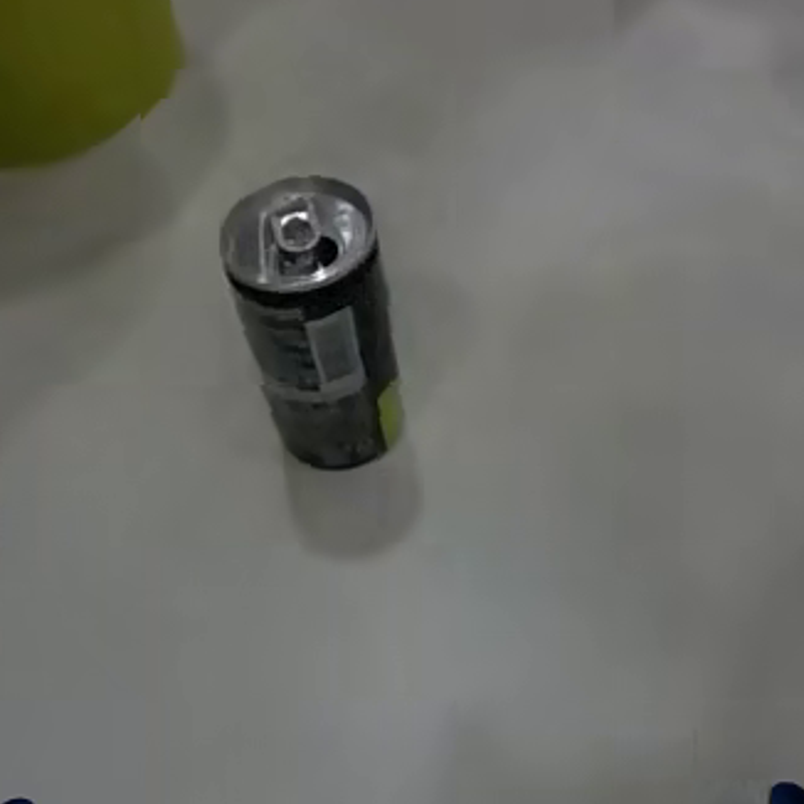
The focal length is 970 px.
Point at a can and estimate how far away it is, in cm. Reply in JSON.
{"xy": [307, 282], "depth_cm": 30.6}
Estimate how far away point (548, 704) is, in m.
0.336
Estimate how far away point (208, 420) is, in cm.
40.9
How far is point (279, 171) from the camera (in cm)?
48.5
